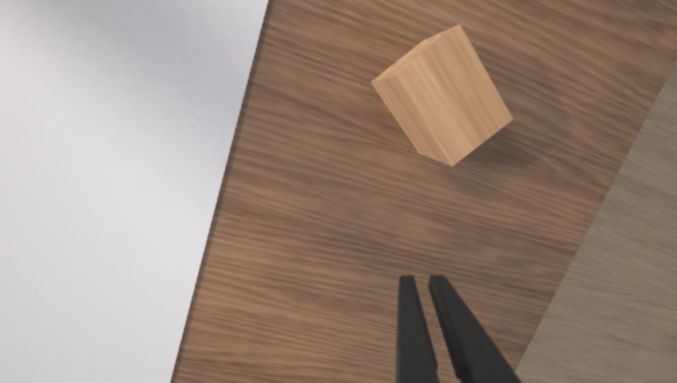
**Question:** tool tip to the block at pixel (443, 97), distance please
**Answer:** 11.5 cm

**Question:** how much further does the gripper need to advance to be level with point (259, 227)
**Answer:** 11.8 cm

**Question:** Verify: TCP axis passes within 4 cm of point (259, 227). Reply YES or NO.
**Answer:** NO

